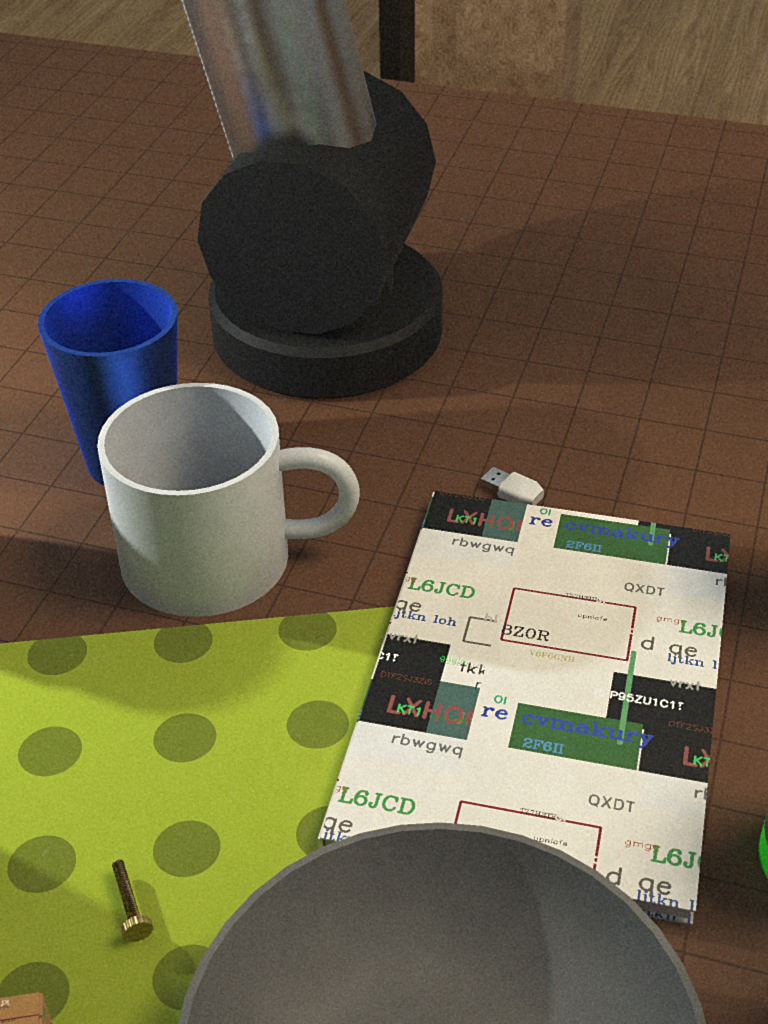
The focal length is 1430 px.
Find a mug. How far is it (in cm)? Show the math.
Position in the image: (217, 524)
Opposite edges: (110, 515), (352, 470)
Size in the image = sqrt((352 - 110)**2 + (515 - 470)**2) = 246 px
Actual size ~ 11.5 cm
Distance = focal length * actual size / size in the image = 1430 * 11.5 / 246 = 66.8 cm
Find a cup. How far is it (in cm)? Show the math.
Position in the image: (108, 329)
Opposite edges: (62, 395), (176, 355)
Size in the image = sqrt((176 - 62)**2 + (395 - 355)**2) = 121 px
Actual size ~ 6.1 cm
Distance = focal length * actual size / size in the image = 1430 * 6.1 / 121 = 72.1 cm
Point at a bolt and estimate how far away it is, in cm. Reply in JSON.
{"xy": [135, 920], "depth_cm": 54.6}
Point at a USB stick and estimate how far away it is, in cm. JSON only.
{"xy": [513, 486], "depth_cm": 73.9}
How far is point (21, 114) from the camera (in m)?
1.087
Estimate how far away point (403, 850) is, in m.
0.542
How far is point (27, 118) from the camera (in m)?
1.081
